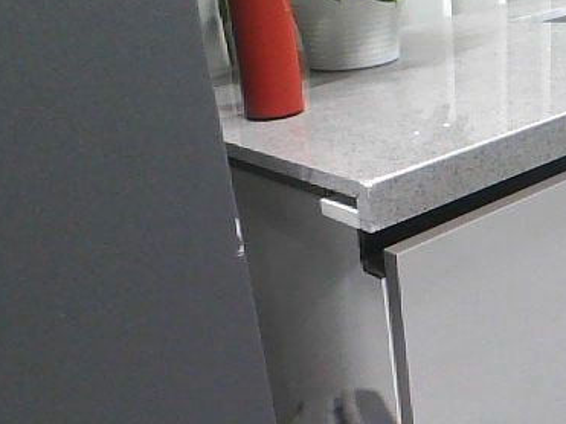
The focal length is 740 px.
Input: Would the point at x=185, y=356 be farther from the viewpoint than the point at x=556, y=389?
Output: no
Input: Measure how far the point at x=556, y=389 and the point at x=186, y=308 are from each other. Use centimetres. Digits only.
Output: 53.7
Input: What's the extra depth of the point at x=186, y=308 beyond the point at x=84, y=78? Use centimetres. Digits only.
Output: 6.4
Input: How far off is the point at x=318, y=22 from whoever took this picture? Use centimetres. Digits only.
Output: 109.0
Input: As seen in the photo, which lies farther from the camera: the point at x=188, y=128 or the point at x=383, y=206?
Output: point at x=383, y=206
